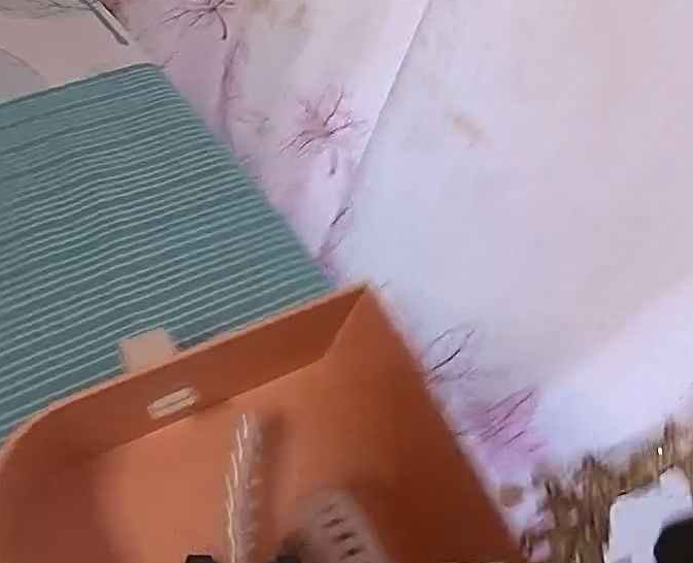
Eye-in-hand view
### Report the depth difference of the spot at pixel (437, 205) with respect to the white floral curtain at (677, 114). Measure in mm.
100 millimeters farther.

### Check which of the pink jewelry box at (365, 395) and the spot at pixel (461, 221) is farther from the camera.
The spot at pixel (461, 221), it's more distant.

### Which is farther away in this picture, the spot at pixel (512, 34) or the spot at pixel (427, 96)?
The more distant is the spot at pixel (427, 96).

### Depth difference? the spot at pixel (509, 5) vs. the spot at pixel (439, 527). Measure in mm.
The gap is 60 millimeters.

### How much distance separates the camera from the spot at pixel (391, 45)? Measure in mm.
383 millimeters or so.

